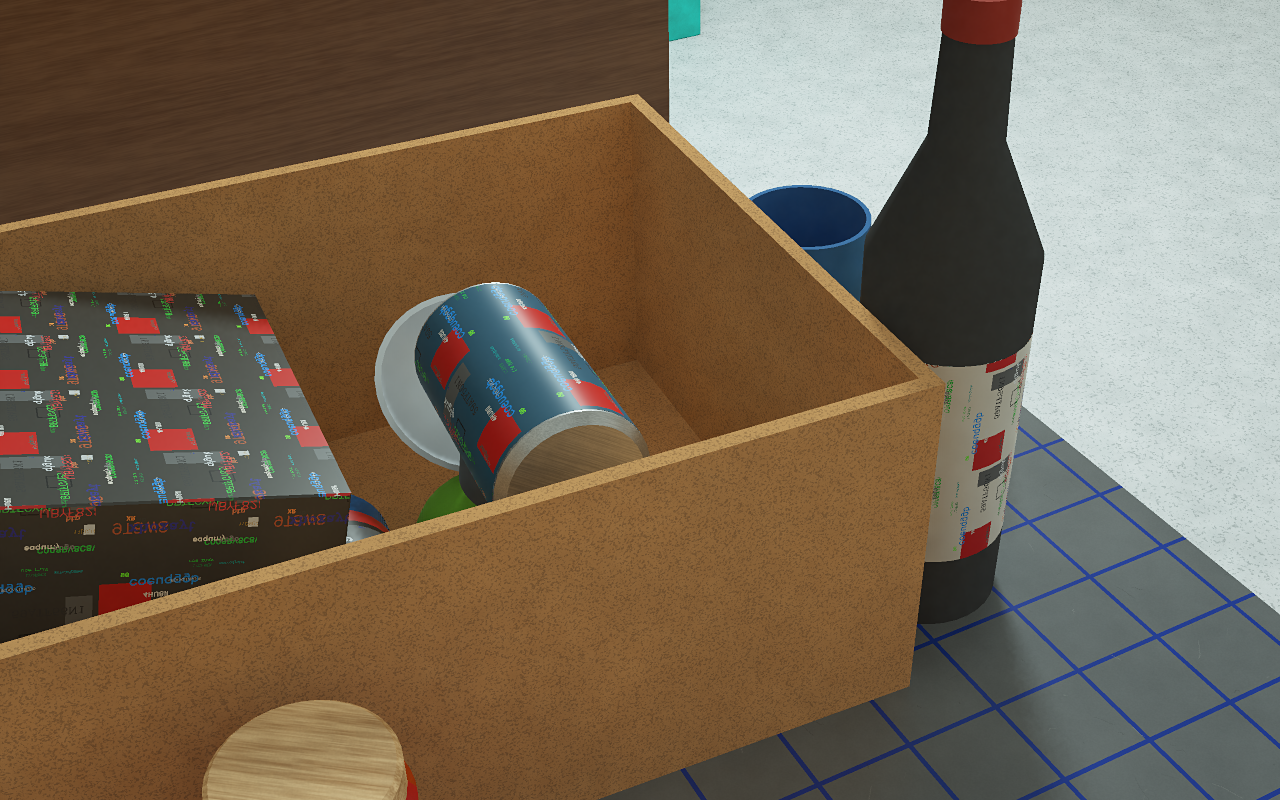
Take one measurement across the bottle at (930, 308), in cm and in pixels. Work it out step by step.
Physical span ≈ 7.2 cm
Edge pixels: (861, 303), (1034, 316)
Span in pixels = √((1034 - 861)² + (316 - 303)²) = 173 px
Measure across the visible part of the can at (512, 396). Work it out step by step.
Physical span ≈ 6.3 cm
Edge pixels: (449, 432), (583, 357)
Span in pixels = √((583 - 449)² + (432 - 357)²) = 154 px
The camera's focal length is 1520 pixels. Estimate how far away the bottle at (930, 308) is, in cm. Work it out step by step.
Depth = focal length × physical span / span in pixels = 1520 × 7.2 / 173 = 63.3 cm
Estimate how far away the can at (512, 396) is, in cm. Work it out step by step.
Depth = focal length × physical span / span in pixels = 1520 × 6.3 / 154 = 62.2 cm
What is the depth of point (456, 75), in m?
1.105
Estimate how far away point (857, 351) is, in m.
0.644
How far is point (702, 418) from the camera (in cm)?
83.5
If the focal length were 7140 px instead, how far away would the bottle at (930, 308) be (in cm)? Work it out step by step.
Depth = focal length × physical span / span in pixels = 7140 × 7.2 / 173 = 297.2 cm
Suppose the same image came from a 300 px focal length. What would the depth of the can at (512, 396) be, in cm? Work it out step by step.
Depth = focal length × physical span / span in pixels = 300 × 6.3 / 154 = 12.3 cm
